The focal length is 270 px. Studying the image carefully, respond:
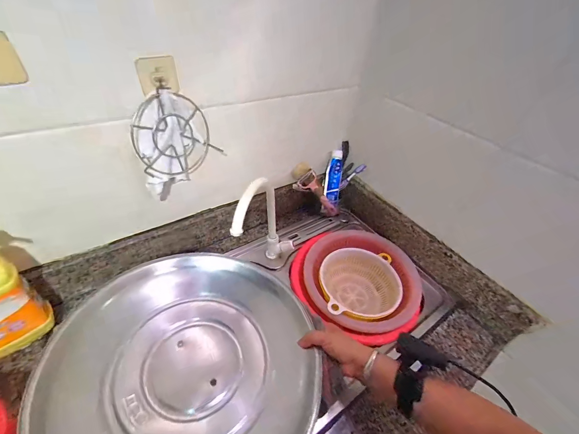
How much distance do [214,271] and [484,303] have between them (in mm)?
601

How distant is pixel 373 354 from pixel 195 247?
0.489 meters

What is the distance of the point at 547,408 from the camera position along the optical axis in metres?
0.571

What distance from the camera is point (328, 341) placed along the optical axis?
1.540ft

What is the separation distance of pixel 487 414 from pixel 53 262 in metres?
0.752

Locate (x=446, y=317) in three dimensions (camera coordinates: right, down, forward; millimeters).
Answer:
(366, 235, 635)

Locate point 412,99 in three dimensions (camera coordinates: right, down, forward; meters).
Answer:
(0.212, -0.203, 0.470)

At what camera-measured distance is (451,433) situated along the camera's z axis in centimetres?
33.6

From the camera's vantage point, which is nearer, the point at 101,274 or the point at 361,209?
the point at 101,274

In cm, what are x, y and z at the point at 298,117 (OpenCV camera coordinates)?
(1.9, -22.6, 61.4)

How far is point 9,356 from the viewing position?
1.608 feet

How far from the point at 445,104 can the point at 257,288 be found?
451 mm

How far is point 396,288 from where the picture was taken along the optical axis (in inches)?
27.68

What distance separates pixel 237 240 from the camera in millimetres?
764

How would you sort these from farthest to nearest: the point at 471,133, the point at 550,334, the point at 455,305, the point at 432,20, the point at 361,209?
the point at 361,209 > the point at 455,305 > the point at 550,334 > the point at 432,20 > the point at 471,133

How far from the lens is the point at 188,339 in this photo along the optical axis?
48.8 centimetres

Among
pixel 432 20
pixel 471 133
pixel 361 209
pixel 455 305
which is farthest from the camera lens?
pixel 361 209

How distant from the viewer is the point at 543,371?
0.562 m

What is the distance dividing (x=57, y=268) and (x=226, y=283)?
339 millimetres

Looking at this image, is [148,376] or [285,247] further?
[285,247]

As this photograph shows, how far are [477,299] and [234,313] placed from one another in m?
0.546

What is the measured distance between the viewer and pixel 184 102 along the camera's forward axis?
50.2 cm
